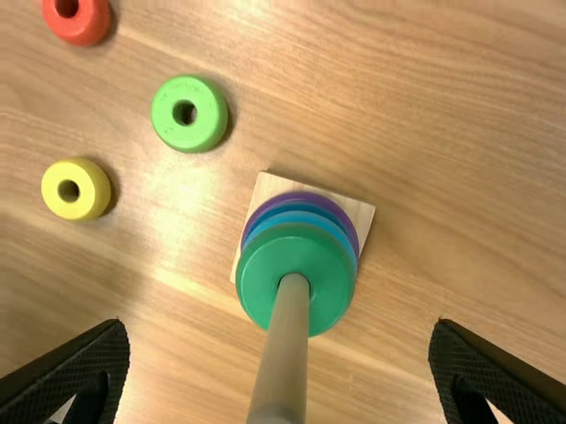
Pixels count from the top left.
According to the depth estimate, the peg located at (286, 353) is 10.5 centimeters from the camera.
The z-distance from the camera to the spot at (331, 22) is 23.0 centimeters.
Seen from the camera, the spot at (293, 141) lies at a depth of 24.7 centimeters.
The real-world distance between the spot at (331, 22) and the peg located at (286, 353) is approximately 21.6 centimeters.
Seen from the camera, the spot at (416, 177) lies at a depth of 24.3 centimeters.
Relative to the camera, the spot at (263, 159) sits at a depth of 25.2 centimeters.
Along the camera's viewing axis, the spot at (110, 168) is 26.4 centimeters out.
